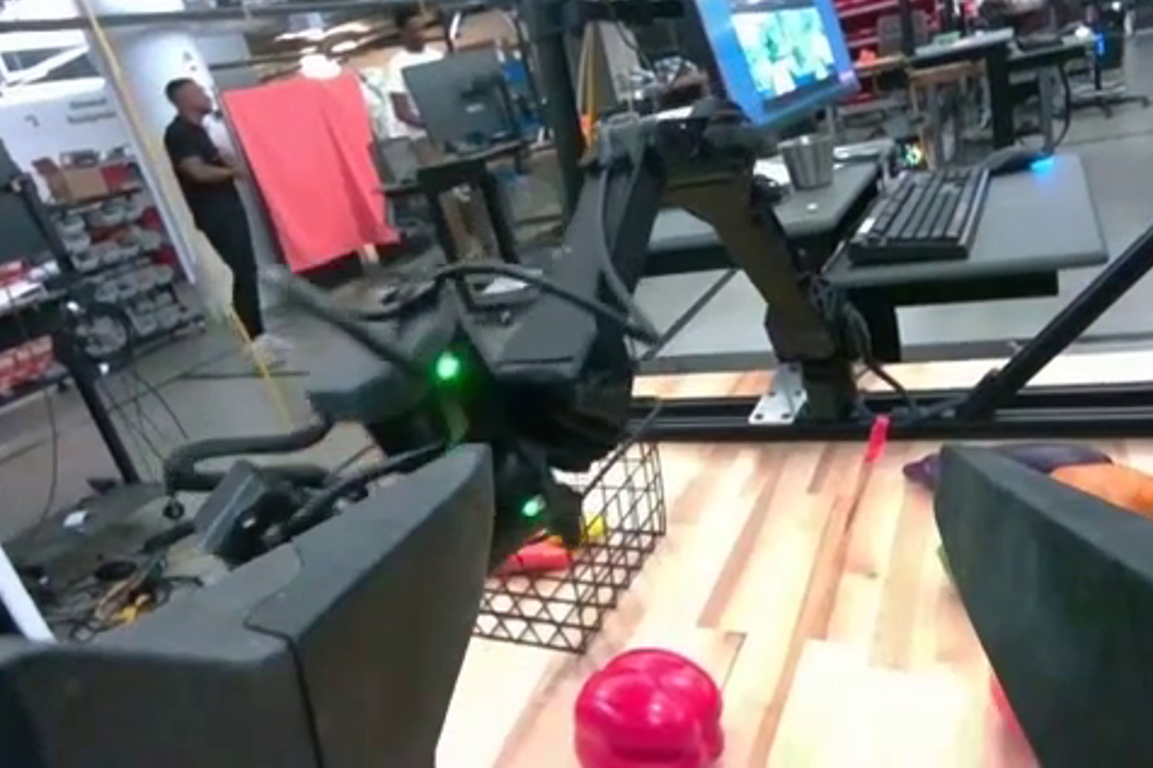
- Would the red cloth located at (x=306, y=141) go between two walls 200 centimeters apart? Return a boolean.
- True
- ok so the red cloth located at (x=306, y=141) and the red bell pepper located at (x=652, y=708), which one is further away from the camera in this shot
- The red cloth
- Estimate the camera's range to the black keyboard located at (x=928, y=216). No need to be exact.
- ~116 centimeters
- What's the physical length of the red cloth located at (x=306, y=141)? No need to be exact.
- ~135 centimeters
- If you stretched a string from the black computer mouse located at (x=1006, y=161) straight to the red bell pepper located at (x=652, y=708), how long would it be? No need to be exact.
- ~129 centimeters
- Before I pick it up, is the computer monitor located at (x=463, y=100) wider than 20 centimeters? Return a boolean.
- True
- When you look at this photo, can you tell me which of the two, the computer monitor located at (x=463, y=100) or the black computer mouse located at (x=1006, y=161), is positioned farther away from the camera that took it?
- The computer monitor
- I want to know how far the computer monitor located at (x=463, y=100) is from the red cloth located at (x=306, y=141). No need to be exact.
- ~202 centimeters
